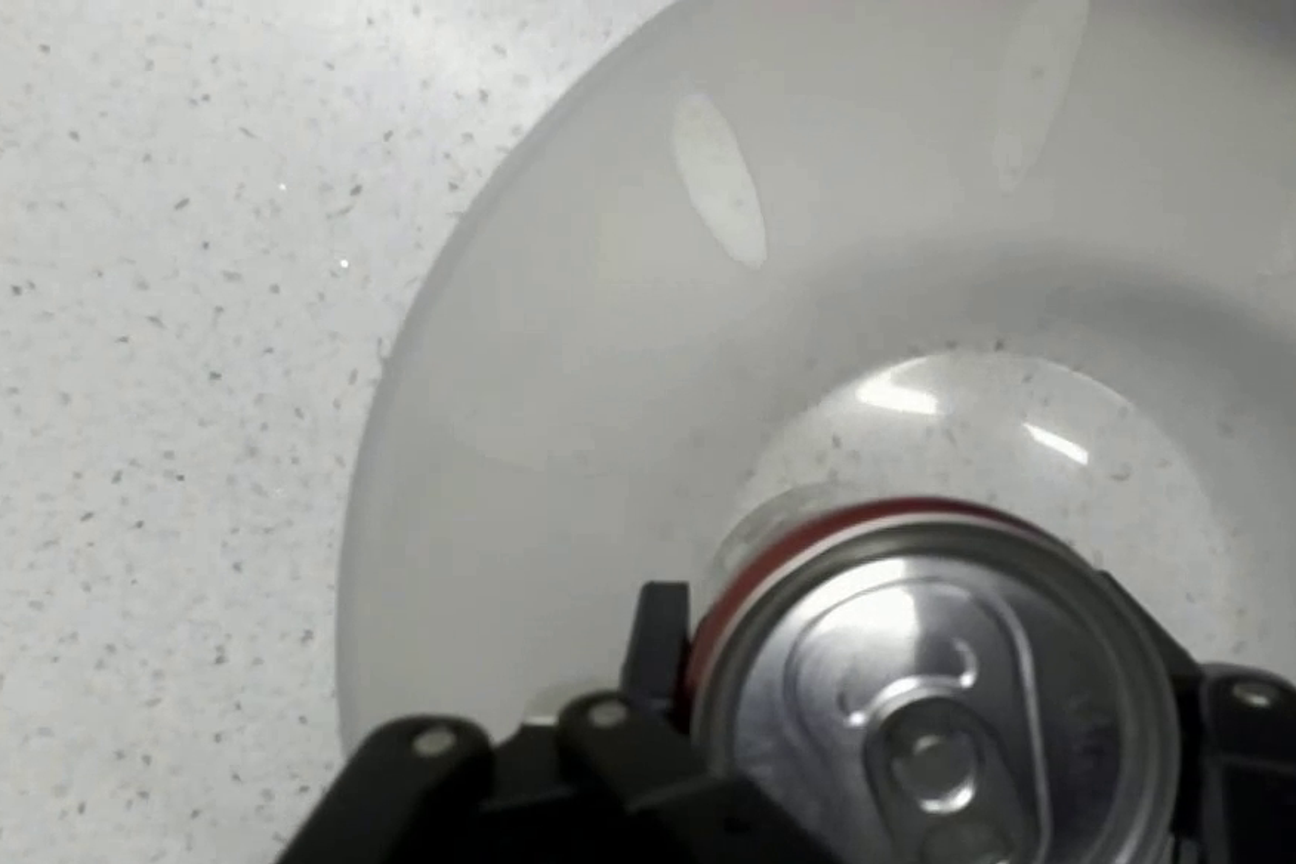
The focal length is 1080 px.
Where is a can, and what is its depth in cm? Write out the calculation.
Pixel: (932, 690)
Endpoints: (686, 667), (1174, 705)
Span in pixels = sqrt((1174 - 686)^2 + (705 - 667)^2) = 489 px
True span ≈ 6.0 cm
Distance = focal length * true span / span in pixels = 1080 * 6.0 / 489 = 13.3 cm
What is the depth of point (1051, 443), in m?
0.226
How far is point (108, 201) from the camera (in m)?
0.244
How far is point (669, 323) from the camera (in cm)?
22.8
